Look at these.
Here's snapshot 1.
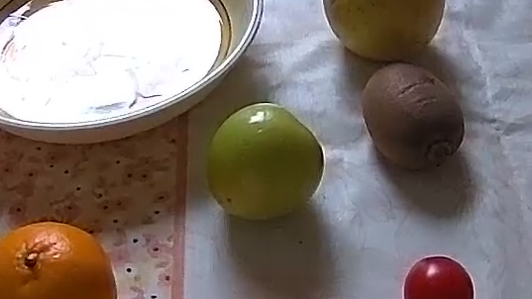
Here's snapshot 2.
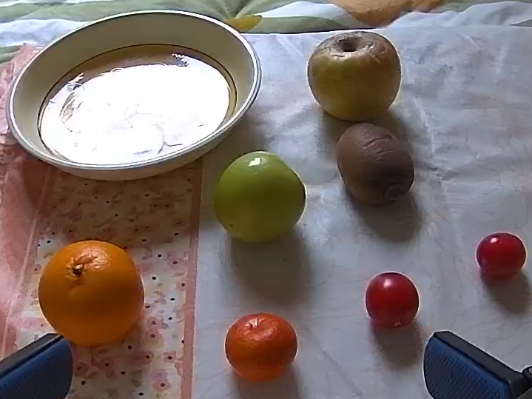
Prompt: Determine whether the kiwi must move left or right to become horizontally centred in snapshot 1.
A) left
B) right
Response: A

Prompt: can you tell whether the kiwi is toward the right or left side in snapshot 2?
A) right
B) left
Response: A

